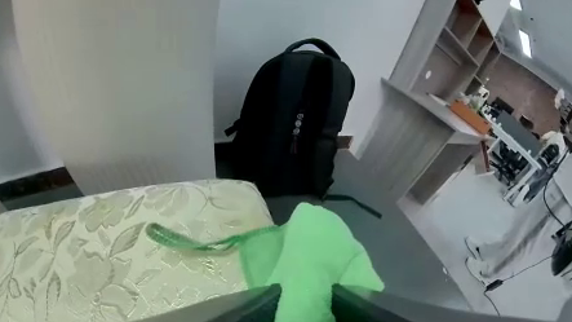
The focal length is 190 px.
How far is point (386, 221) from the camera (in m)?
0.779
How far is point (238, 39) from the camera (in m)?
0.463
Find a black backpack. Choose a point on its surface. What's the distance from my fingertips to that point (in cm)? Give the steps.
Where the fingertips would meet: at (316, 281), depth ≈ 11.0 cm
Black backpack: at (296, 102), depth ≈ 46.8 cm
Ahead = object depth - fingertip depth = 46.8 - 11.0 = 35.8 cm
Right of the fingertips ≈ -2.4 cm
Down from the fingertips ≈ -27.8 cm
Straight-line distance = √(ahead² + right² + down²) = √(35.8² + (-2.4)² + (-27.8)²) = 45.4 cm
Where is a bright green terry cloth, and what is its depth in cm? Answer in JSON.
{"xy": [307, 255], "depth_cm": 11.8}
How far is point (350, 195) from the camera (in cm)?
82.2
